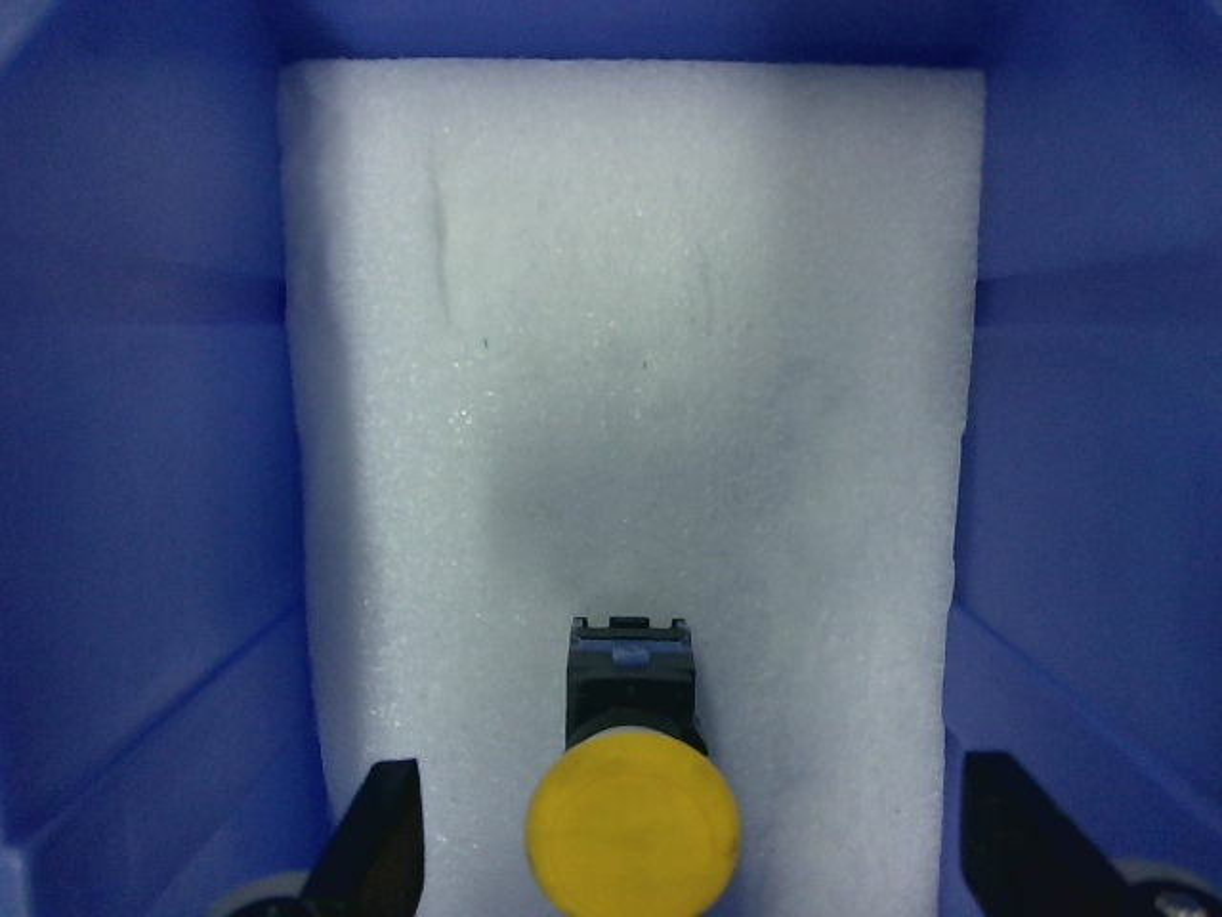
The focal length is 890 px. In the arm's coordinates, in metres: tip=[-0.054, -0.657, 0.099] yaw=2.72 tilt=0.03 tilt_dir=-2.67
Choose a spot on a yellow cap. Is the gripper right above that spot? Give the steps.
Yellow cap: pixel (634, 816)
Where the gripper would land: (684, 779)
Offset right in the picture ~ -0.009 m
Offset up in the picture ~ -0.004 m
Picture right, in the arm's axes = (cos(yaw), sin(yaw)) = (cos(2.72), sin(2.72)) = (-0.912, 0.409)
Picture up, in the arm's axes = (-sin(yaw), cos(yaw)) = (-0.409, -0.912)
Move = offset right * picture right + offset up * picture up = -0.009 * (-0.912, 0.409) + (-0.004) * (-0.409, -0.912) = (0.010, 0.000) m
New position = tip + move = (-0.054, -0.657) + (0.010, 0.000) = (-0.044, -0.657) m
Length of the move = sqrt(0.010**2 + 0.000**2) = 0.010 m
Lined up (within 0.02 m)? 0.010 < 0.02, so yes
